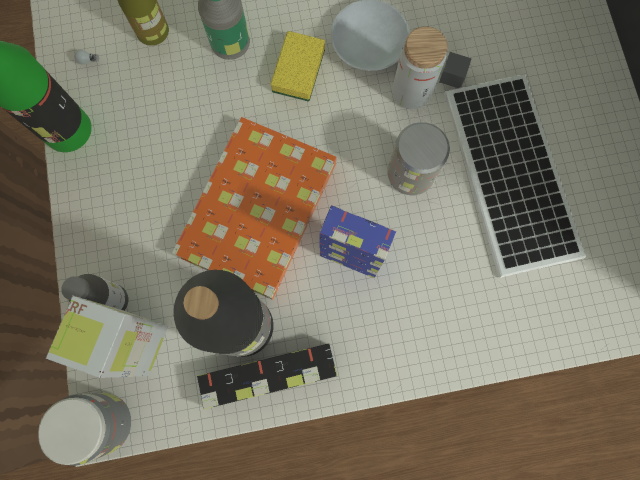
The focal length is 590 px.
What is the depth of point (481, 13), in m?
0.965
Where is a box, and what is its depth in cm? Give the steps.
Location: (266, 376)
Opposite edges: (200, 392), (332, 359)
Size in the image = √((332 - 200)² + (392 - 359)²) = 136 px
Actual size ≈ 18.4 cm
Distance = focal length · actual size / size in the image = 590 · 18.4 / 136 = 79.8 cm
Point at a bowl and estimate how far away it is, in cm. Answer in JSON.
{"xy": [369, 34], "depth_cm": 95.3}
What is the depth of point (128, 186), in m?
0.905
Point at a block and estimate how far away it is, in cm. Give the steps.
Location: (455, 70)
Opposite edges: (450, 85), (460, 55)
Size in the image = √((460 - 450)² + (85 - 55)²) = 32 px
Actual size ≈ 4.7 cm
Distance = focal length · actual size / size in the image = 590 · 4.7 / 32 = 86.7 cm
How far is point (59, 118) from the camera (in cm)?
82.9
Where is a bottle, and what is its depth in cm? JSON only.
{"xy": [95, 290], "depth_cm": 76.0}
